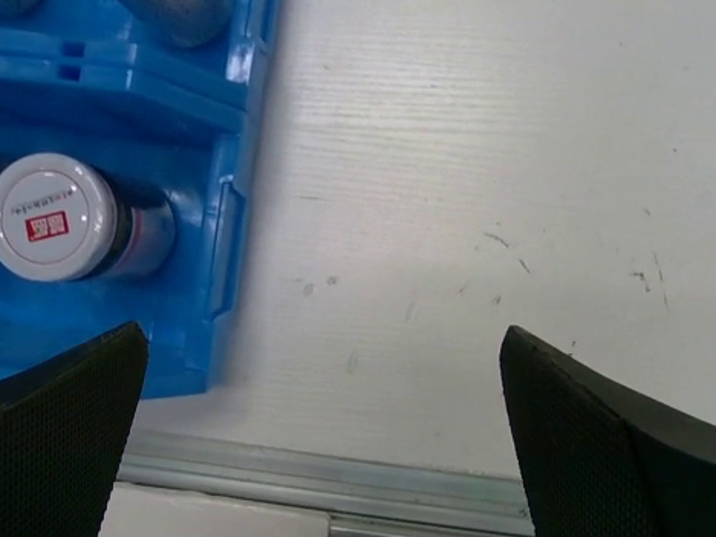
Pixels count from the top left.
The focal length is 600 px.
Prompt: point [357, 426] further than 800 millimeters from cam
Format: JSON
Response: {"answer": false}

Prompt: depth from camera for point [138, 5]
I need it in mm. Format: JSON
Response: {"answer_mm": 306}

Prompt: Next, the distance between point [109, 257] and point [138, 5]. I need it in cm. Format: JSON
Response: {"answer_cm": 13.2}

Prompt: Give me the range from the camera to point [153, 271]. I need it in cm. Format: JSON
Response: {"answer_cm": 37.0}

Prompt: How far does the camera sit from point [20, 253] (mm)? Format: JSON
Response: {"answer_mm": 276}

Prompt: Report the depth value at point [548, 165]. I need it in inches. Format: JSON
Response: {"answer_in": 14.1}

